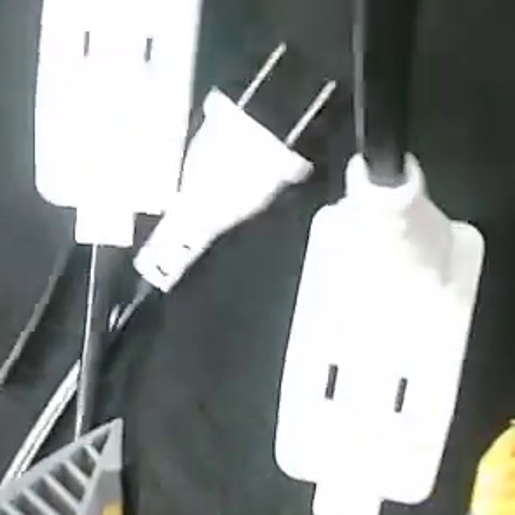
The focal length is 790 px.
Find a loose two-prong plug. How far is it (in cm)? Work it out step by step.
Pixel: (233, 175)
Edges: (188, 151), (279, 191)
Span in the image = sqrt((279 - 188)^2 + (191 - 151)^2) = 99 px
True span ≈ 2.0 cm
Depth = focal length * true span / span in the image = 790 * 2.0 / 99 = 16.0 cm
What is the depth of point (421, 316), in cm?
13.5
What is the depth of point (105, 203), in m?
0.159
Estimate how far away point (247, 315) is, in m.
0.166
